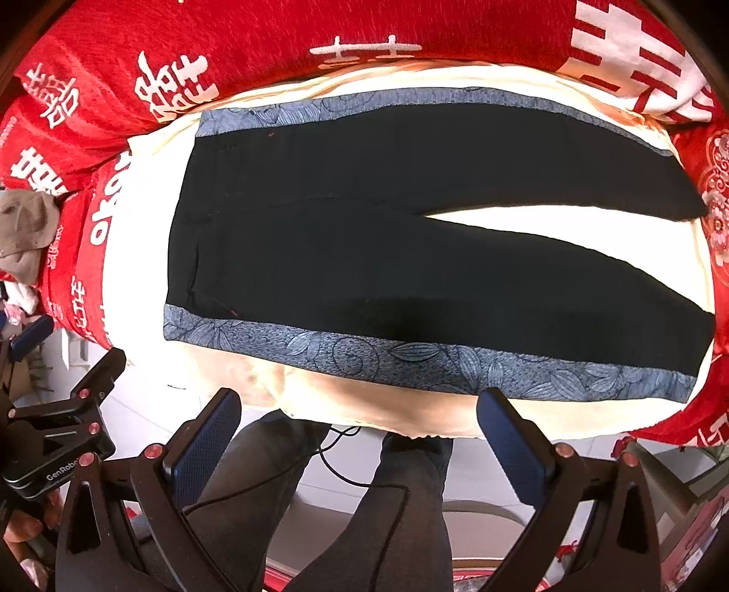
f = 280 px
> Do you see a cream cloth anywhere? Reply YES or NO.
YES
